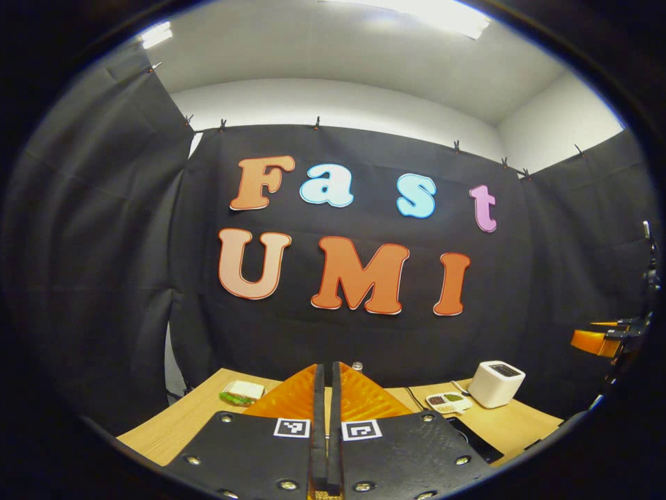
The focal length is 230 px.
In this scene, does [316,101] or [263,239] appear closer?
[263,239]

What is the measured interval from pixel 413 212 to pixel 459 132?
4.300 feet

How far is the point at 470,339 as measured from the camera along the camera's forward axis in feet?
2.664

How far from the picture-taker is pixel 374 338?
819 mm

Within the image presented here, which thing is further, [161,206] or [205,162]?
[205,162]

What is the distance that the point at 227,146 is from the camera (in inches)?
35.82

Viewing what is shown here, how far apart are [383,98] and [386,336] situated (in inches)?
74.66

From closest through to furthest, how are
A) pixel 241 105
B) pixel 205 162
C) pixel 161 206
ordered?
pixel 161 206
pixel 205 162
pixel 241 105

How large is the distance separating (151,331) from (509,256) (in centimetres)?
165.1

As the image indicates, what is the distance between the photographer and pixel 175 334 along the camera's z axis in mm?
711

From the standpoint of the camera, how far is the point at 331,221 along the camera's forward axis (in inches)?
34.07

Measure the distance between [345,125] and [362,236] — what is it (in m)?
0.737

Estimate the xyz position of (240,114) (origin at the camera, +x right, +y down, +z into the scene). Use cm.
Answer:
(-72.4, -122.0, 133.8)

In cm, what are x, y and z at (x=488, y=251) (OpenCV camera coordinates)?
(73.4, 0.3, 86.6)

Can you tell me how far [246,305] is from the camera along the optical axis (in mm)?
822

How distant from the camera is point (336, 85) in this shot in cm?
136.1

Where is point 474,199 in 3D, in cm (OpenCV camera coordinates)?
(69.1, -28.0, 89.6)

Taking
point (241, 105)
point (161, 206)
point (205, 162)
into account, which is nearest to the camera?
point (161, 206)

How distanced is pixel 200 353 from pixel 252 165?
100.9 cm

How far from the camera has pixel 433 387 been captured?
0.663 m

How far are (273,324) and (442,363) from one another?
777 mm

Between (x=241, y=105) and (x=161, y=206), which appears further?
(x=241, y=105)

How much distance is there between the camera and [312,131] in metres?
0.943
